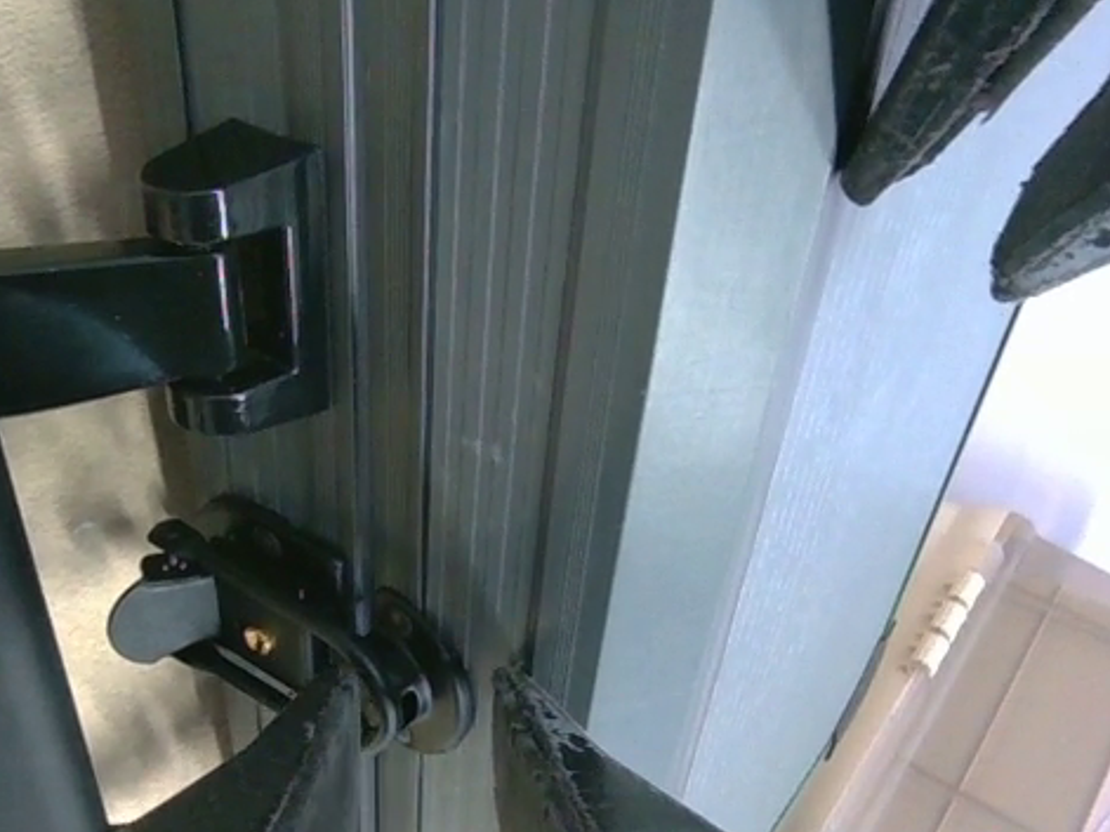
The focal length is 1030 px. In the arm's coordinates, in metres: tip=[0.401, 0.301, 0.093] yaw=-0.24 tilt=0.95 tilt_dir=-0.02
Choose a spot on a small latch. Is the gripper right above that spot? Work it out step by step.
Small latch: pixel (236, 609)
Spot straight below the gripper: (343, 651)
Gap right in the picture: about 0.001 m
Gap up in the picture: about -0.006 m (measured parallel to the ground, though from here the point appears above the landing spot)
Picture right, in the arm's axes = (cos(yaw), sin(yaw)) = (cos(-0.24), sin(-0.24)) = (0.971, -0.238)
Picture up, in the arm's axes = (-sin(yaw), cos(yaw)) = (0.238, 0.971)
Move = gap right * picture right + gap up * picture up = 0.001 * (0.971, -0.238) + (-0.006) * (0.238, 0.971) = (0.000, -0.006) m
Target = tip + move = (0.401, 0.301) + (0.000, -0.006) = (0.401, 0.295) m
Length of the move = sqrt(0.000^2 + (-0.006)^2) = 0.006 m
Lined up (within 0.02 m)? 0.006 < 0.02, so yes
